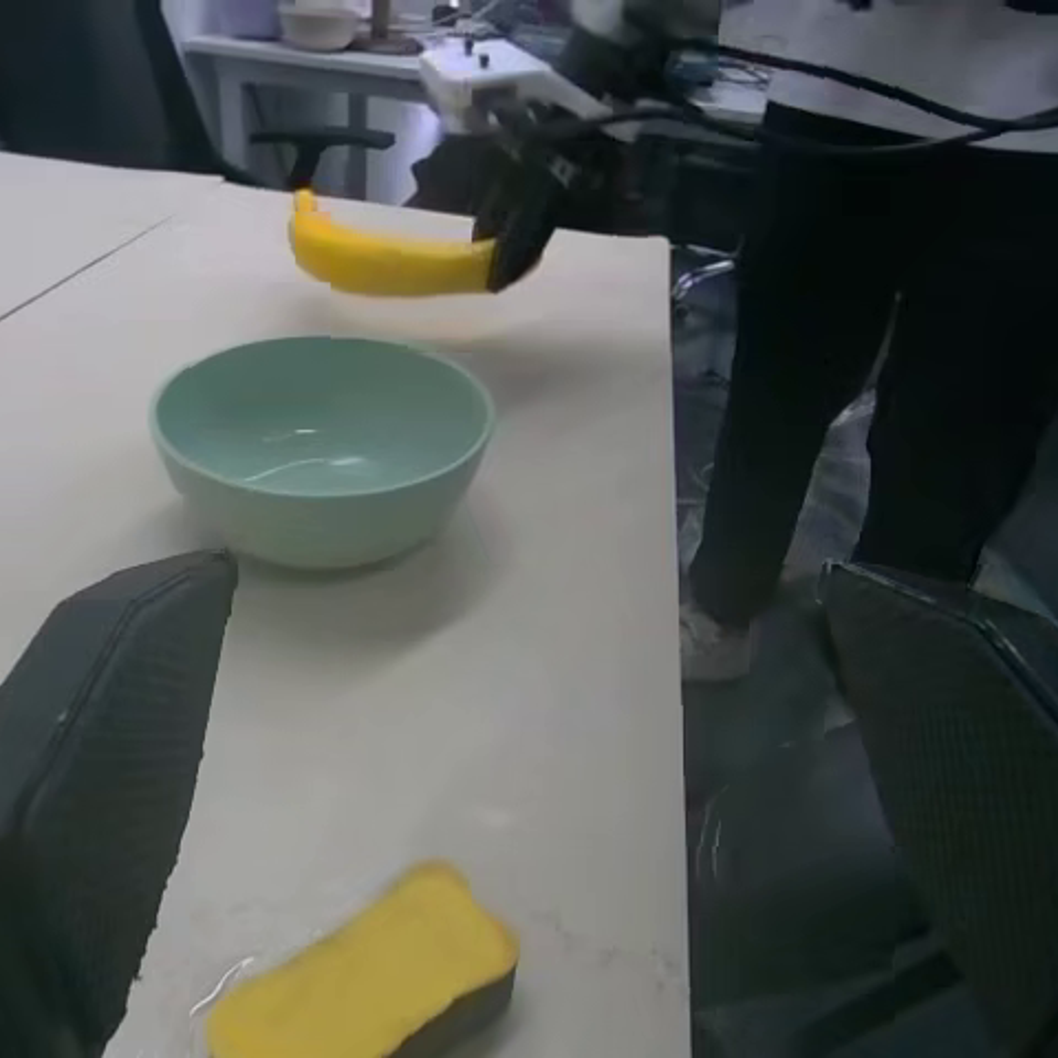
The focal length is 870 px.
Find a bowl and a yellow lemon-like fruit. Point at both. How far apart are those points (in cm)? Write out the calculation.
Bowl: at (327, 452), depth ≈ 37.5 cm
Yellow lemon-like fruit: at (380, 265), depth ≈ 47.1 cm
Gap across the image ≈ 11.1 cm
Depth gap = 47.1 - 37.5 = 9.6 cm
Distance = √(gap across the image² + depth gap²) = √(11.1² + 9.6²) = 14.7 cm
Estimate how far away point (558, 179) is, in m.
0.433
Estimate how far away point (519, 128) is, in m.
0.422
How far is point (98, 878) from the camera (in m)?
0.066
